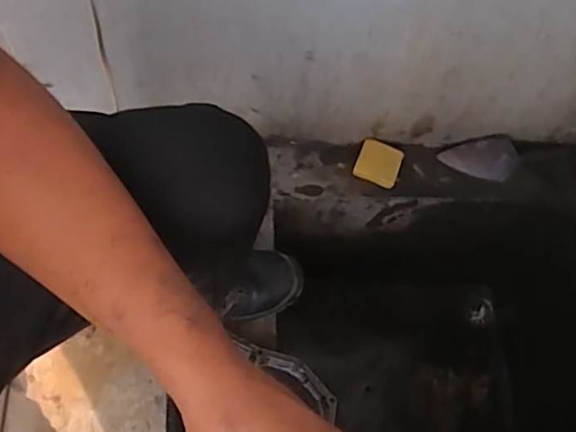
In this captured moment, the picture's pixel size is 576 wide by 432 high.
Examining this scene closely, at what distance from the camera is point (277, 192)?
1.024 m

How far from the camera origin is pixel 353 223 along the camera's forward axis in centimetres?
112.0

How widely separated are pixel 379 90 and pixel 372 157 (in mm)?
143

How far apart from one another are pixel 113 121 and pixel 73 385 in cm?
107.1

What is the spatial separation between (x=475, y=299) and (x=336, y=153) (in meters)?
0.635

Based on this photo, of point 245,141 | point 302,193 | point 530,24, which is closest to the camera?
point 245,141

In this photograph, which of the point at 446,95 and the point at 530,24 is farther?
the point at 446,95

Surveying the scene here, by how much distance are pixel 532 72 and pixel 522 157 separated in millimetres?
219

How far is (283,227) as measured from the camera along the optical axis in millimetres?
1209

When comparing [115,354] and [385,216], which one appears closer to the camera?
[385,216]

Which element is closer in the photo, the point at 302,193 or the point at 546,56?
the point at 546,56

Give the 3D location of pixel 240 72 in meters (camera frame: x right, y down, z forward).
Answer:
(-0.072, -0.217, 0.876)

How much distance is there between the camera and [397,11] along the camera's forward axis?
75.9 cm

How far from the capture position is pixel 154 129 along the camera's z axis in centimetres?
43.4

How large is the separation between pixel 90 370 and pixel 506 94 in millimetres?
1071

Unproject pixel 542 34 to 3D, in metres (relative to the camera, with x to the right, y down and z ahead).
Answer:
(0.347, -0.248, 0.782)

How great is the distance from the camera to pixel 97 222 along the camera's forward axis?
1.076 ft

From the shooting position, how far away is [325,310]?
149.7 cm

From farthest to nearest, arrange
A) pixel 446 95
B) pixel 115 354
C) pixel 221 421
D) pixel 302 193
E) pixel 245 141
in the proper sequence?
pixel 115 354
pixel 302 193
pixel 446 95
pixel 245 141
pixel 221 421

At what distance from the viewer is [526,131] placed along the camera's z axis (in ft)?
3.423

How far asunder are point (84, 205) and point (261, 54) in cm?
56.1

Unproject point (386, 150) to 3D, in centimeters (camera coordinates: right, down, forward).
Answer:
(17.7, -11.7, 103.1)

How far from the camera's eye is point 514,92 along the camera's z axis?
0.911 m
